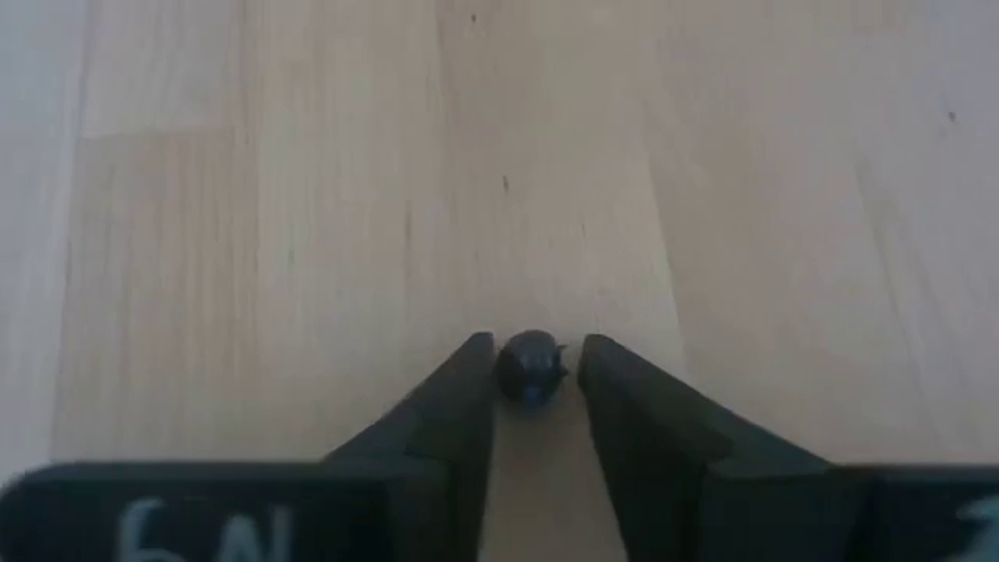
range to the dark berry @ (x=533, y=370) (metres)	0.10
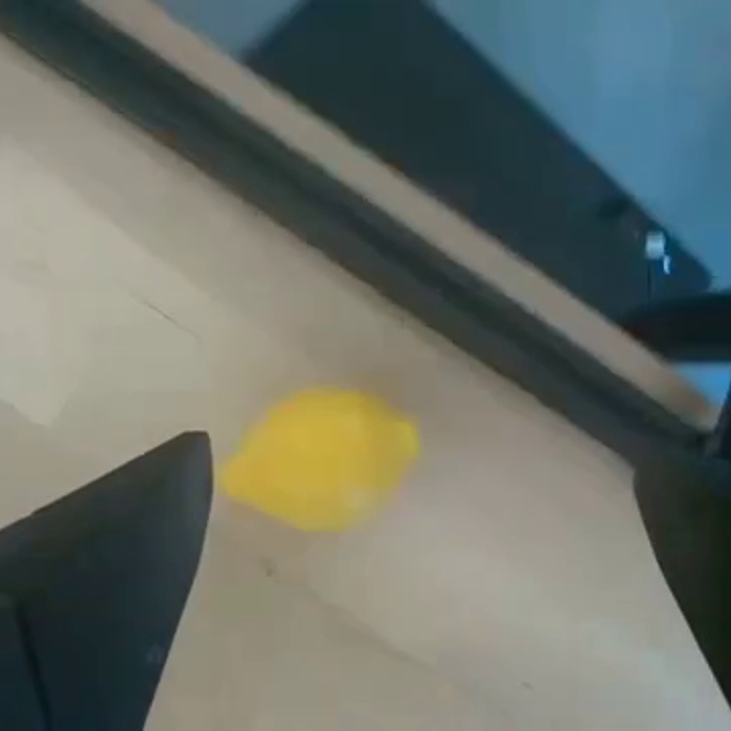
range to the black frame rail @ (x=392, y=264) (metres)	0.22
